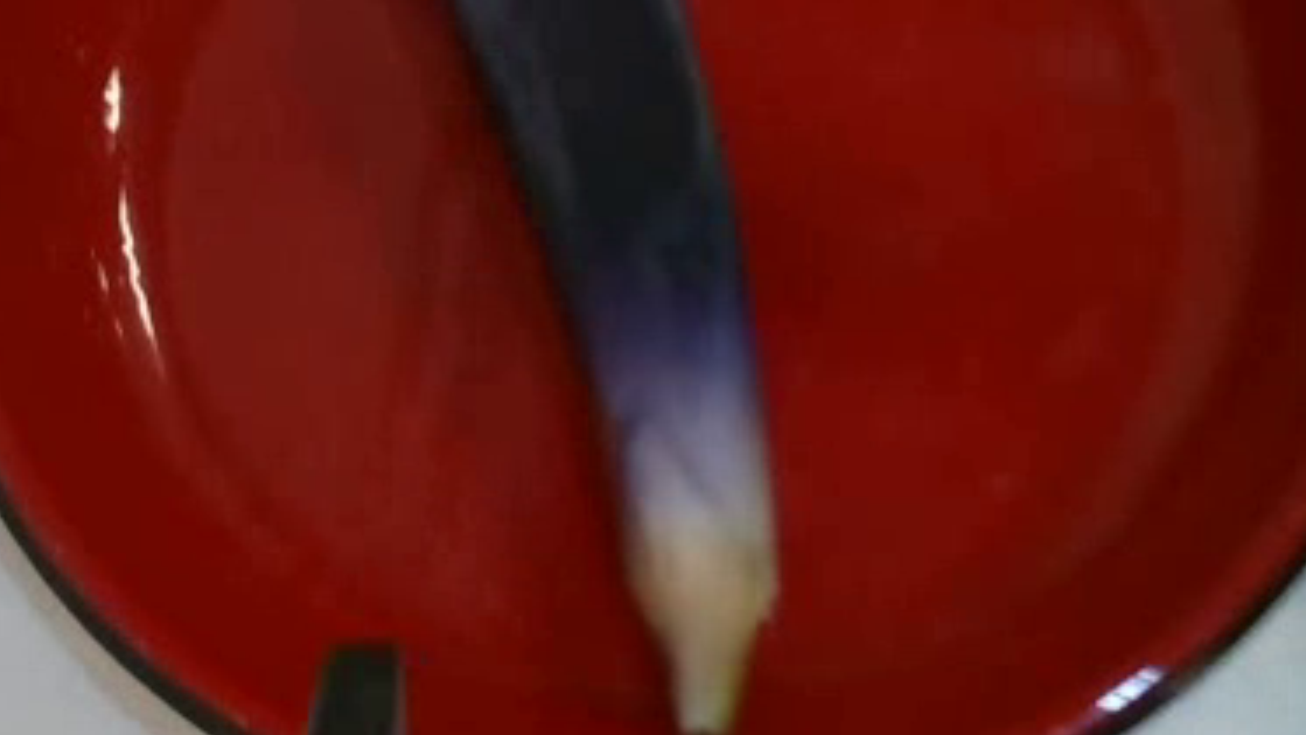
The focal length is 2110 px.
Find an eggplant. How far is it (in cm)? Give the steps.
Pixel: (582, 120)
Edge pixels: (527, 195), (717, 134)
Span in the image = sqrt((717 - 527)^2 + (195 - 134)^2) = 200 px
Physical span: about 3.2 cm
Depth = focal length * physical span / span in the image = 2110 * 3.2 / 200 = 33.8 cm
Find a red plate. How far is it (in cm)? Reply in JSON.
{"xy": [1038, 15], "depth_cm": 37.2}
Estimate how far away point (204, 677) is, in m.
0.322
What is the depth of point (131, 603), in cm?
33.0
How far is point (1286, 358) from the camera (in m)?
0.327
